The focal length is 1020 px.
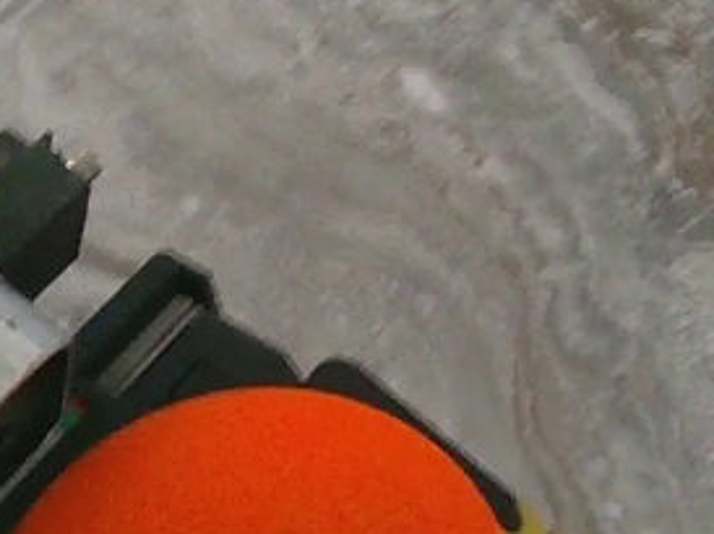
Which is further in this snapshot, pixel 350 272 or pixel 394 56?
pixel 394 56

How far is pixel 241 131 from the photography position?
464 mm

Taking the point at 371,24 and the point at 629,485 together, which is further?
the point at 371,24

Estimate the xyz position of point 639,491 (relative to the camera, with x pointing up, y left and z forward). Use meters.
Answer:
(-0.071, -0.090, 0.328)

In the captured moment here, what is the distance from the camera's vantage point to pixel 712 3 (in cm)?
41.0

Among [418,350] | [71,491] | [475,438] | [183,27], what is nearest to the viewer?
[71,491]

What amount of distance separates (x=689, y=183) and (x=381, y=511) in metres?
0.311

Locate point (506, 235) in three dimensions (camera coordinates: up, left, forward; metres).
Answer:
(0.012, -0.057, 0.390)

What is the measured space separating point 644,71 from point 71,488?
1.163 feet

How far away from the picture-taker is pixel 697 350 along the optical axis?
344 millimetres

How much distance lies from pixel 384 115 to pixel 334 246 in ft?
0.215

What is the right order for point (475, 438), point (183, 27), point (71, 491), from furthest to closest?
point (183, 27) > point (475, 438) > point (71, 491)

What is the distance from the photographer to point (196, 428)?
0.097m

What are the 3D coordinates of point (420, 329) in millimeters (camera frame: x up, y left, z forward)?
(-23, -24, 383)

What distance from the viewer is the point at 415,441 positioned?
0.317 ft

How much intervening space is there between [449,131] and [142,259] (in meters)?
0.145

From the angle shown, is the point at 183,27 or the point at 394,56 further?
the point at 183,27

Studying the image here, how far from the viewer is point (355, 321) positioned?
394mm

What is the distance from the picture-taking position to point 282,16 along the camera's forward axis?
491 mm

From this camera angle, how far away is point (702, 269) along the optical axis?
35.7cm

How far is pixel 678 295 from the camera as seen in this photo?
0.356m

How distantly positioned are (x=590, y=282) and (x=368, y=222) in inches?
3.71

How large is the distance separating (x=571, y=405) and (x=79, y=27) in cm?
34.5
